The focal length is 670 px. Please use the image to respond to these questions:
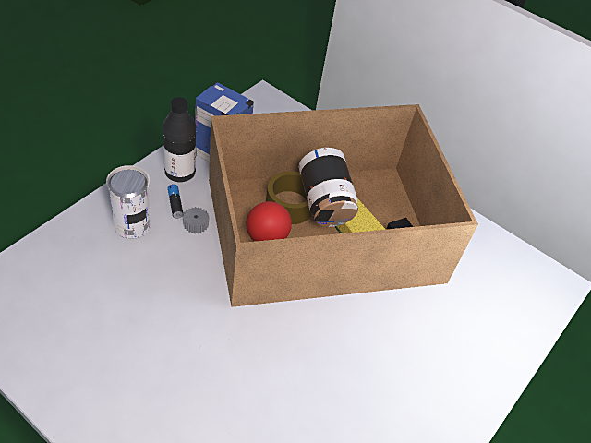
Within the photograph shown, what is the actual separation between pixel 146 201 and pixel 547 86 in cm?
86.5

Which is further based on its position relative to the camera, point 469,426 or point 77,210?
point 77,210

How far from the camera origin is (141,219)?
3.870ft

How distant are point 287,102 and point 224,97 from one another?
0.275 m

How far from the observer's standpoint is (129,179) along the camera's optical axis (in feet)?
3.749

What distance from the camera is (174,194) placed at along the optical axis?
1267 millimetres

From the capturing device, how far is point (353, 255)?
1.100 meters

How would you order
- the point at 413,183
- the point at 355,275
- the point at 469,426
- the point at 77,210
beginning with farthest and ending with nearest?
the point at 413,183
the point at 77,210
the point at 355,275
the point at 469,426

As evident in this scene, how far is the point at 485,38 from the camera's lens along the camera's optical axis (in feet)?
4.758

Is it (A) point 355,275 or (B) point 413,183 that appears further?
(B) point 413,183

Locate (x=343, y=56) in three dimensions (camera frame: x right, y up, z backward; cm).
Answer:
(12.3, 42.6, -173.5)

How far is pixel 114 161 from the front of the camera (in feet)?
7.050

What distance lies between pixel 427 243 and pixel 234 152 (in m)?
0.406

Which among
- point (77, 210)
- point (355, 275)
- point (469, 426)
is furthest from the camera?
point (77, 210)

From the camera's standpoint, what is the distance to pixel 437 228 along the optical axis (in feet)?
3.580

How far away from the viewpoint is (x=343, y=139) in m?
1.311

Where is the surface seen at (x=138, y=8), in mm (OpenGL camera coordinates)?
(-646, 874, -2713)

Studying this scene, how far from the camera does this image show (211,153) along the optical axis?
1.251 meters

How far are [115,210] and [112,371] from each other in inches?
11.11

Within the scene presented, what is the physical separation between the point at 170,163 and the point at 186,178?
0.164 ft

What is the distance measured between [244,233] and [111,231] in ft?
0.807

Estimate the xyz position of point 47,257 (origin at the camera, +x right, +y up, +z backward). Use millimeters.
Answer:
(-439, -65, -1164)
